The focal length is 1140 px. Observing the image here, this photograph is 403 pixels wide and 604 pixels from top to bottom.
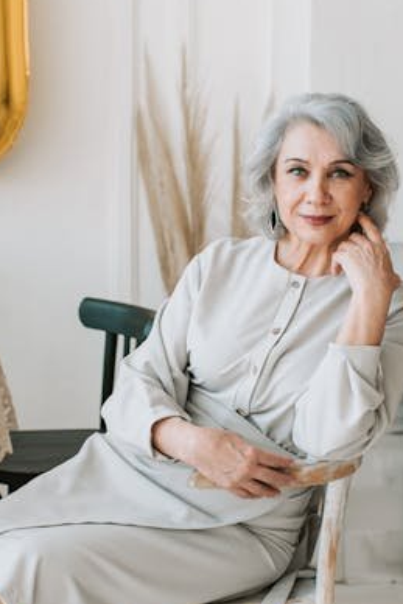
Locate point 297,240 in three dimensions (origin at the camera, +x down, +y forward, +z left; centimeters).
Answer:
(-12, 216, -18)

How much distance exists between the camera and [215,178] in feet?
10.9

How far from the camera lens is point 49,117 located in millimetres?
3300

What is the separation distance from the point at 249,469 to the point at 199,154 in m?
1.53

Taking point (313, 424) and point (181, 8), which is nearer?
point (313, 424)

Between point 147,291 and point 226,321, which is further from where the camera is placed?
point 147,291

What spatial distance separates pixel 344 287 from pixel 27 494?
68cm

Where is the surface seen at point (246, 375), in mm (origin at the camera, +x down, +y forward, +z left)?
(134, 2069, -82)

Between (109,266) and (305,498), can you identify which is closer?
(305,498)

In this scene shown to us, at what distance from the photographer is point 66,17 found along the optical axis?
10.7ft

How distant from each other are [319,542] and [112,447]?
44cm

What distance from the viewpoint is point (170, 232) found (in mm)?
3218

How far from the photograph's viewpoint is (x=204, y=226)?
10.6ft

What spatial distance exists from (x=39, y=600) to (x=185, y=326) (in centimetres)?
59

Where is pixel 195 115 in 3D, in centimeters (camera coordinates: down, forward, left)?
(-52, 323, 2)

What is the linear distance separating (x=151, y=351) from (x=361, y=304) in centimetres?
44

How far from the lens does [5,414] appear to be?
2.45m

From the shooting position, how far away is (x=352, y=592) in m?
3.17

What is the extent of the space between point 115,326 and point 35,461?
0.39 m

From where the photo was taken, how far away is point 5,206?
10.9 ft

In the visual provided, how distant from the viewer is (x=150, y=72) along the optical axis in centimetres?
327
